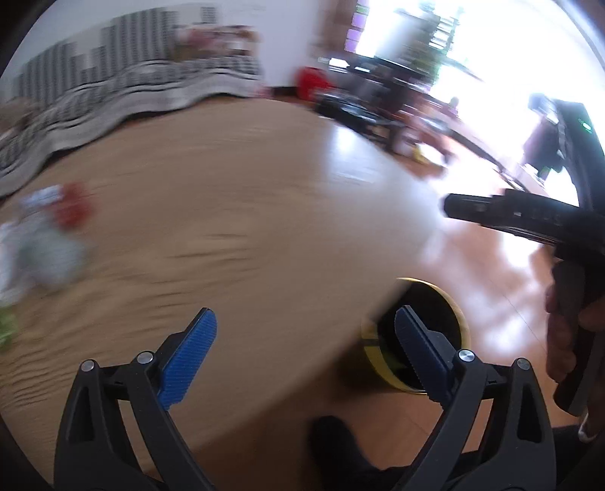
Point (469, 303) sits 75.3 cm from the camera.
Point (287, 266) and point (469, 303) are 91.5 cm apart.
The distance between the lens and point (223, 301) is 16.7 cm.
